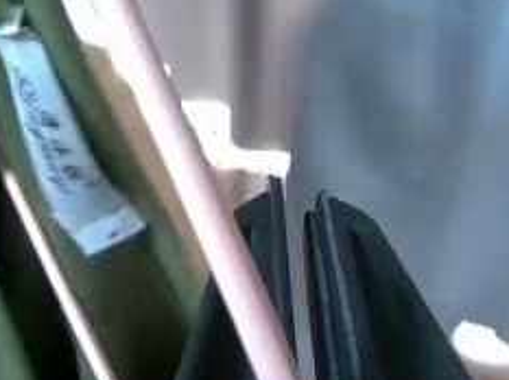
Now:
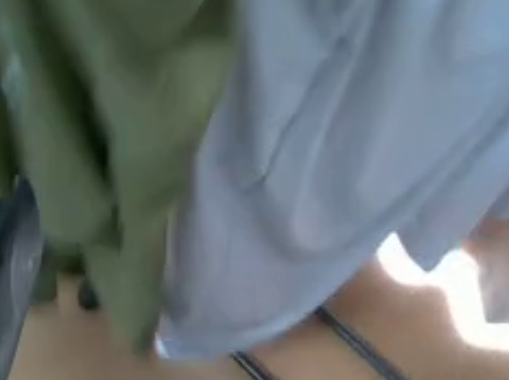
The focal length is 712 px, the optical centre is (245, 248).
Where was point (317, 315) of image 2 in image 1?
out of view
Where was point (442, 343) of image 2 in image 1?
out of view
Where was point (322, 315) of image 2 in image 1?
out of view
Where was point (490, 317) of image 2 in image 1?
out of view
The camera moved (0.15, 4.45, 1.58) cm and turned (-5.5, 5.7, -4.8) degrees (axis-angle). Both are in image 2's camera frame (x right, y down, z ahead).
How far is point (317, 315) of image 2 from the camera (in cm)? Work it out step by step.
Same point in image 1: out of view, so can't triangulate
Depth ≈ 113.6 cm
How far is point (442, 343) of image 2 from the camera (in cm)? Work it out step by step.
Same point in image 1: out of view, so can't triangulate
Depth ≈ 113.9 cm
